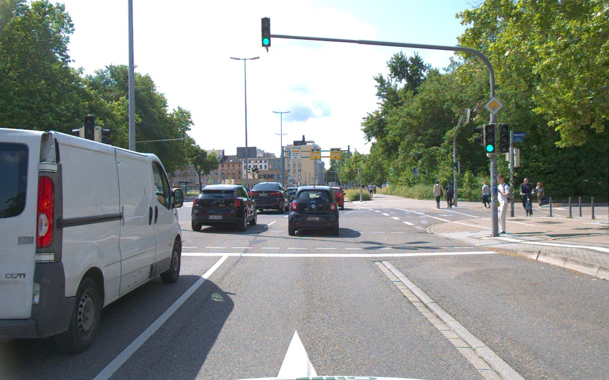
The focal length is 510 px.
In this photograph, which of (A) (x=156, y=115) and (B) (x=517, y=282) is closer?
(B) (x=517, y=282)

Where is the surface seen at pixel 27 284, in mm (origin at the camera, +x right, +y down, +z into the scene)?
(-2068, 682, 3759)

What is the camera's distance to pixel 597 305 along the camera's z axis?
6.40 m

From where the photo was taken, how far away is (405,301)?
23.5ft

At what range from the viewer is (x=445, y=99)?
50.5 metres

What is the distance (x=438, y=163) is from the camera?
48851mm

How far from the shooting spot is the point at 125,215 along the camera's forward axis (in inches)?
223

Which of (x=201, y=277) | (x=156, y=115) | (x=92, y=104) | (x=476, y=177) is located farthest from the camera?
(x=156, y=115)

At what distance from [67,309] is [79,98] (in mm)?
38404

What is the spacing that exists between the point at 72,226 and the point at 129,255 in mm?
1507

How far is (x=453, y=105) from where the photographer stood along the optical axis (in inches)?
1981

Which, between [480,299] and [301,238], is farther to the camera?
[301,238]

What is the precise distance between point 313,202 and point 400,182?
1999 inches

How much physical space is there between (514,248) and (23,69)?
3868cm

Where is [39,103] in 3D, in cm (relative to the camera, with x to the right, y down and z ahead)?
(-1877, -557, 3556)

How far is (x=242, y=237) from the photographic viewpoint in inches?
607

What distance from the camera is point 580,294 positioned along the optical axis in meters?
6.98

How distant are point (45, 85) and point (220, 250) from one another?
3336cm

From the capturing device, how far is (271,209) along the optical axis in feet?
92.4

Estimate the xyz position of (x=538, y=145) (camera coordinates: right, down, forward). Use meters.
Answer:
(18.92, -3.28, 42.39)

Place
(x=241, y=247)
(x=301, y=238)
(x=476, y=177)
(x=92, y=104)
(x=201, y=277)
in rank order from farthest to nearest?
(x=476, y=177), (x=92, y=104), (x=301, y=238), (x=241, y=247), (x=201, y=277)

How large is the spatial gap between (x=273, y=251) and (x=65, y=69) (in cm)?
3833

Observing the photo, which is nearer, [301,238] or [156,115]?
[301,238]
